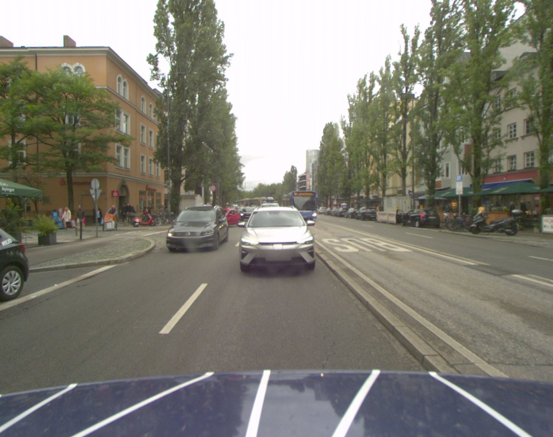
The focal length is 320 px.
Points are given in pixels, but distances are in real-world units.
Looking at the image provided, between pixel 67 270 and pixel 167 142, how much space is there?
25.8m

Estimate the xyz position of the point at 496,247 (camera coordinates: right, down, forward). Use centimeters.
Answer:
(882, 116, 1332)

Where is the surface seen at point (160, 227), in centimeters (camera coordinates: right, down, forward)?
(-949, 65, 2594)

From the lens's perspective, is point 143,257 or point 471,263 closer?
point 471,263

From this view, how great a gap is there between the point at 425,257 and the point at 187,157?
89.9ft

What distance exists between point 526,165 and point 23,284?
1406 inches

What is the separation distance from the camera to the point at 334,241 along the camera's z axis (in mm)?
13766

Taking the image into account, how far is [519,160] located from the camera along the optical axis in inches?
1167

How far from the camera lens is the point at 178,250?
11020 millimetres

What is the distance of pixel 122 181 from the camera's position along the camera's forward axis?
3382 cm

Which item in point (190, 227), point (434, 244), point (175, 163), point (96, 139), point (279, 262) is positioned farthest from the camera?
point (175, 163)

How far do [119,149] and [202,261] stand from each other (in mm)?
29346

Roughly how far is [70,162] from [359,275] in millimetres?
25442

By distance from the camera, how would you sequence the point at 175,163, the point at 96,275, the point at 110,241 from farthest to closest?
the point at 175,163 > the point at 110,241 > the point at 96,275

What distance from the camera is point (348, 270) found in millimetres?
7818

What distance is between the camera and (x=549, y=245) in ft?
46.0

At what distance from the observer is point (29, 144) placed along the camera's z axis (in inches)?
1206

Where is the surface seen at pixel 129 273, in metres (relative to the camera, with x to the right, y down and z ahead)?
(-3.88, 1.43, 8.42)

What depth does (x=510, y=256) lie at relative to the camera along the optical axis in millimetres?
10883

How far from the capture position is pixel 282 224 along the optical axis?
947cm

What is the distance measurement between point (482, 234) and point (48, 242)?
2150cm

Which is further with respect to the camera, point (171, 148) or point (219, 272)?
point (171, 148)

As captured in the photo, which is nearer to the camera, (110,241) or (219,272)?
(219,272)
